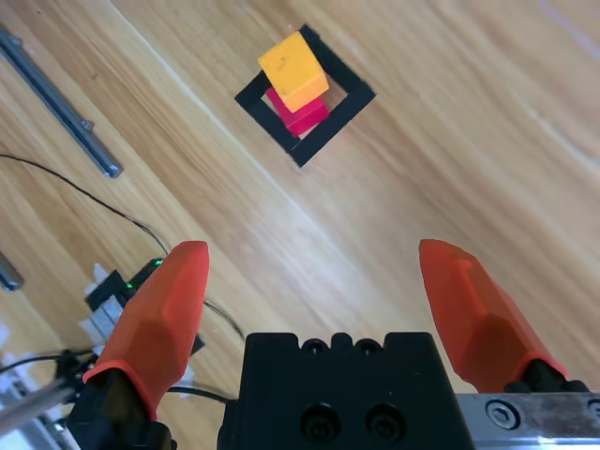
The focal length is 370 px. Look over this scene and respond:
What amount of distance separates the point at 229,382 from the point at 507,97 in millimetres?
396

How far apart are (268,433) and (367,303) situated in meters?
0.312

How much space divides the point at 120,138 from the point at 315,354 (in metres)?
0.406

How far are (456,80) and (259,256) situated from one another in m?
0.255

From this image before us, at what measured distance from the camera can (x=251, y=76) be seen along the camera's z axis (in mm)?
376

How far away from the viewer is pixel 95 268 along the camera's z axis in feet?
1.371

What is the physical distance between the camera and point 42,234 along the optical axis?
1.406 feet

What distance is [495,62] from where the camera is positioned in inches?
13.17

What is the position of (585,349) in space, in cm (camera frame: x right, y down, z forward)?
(26.0, 10.6, 33.1)

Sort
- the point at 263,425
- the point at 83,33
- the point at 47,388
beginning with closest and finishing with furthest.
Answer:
the point at 263,425
the point at 47,388
the point at 83,33

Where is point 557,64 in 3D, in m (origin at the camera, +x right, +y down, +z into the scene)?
(0.230, -0.151, 0.325)

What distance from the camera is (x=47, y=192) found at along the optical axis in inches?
16.73

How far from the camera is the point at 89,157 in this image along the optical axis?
39.6 centimetres

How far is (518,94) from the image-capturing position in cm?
33.2

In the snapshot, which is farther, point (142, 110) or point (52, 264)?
point (52, 264)

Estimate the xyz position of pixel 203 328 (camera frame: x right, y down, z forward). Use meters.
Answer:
(-0.104, 0.103, 0.397)

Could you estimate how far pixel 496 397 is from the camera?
0.077 meters

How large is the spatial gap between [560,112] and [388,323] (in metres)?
0.248

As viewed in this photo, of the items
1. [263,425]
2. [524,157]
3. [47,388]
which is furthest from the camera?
[47,388]

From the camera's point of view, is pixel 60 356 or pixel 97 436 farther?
pixel 60 356

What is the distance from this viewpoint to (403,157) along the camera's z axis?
353 mm

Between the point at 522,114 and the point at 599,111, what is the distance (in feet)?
0.203

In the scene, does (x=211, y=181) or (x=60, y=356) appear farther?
(x=60, y=356)
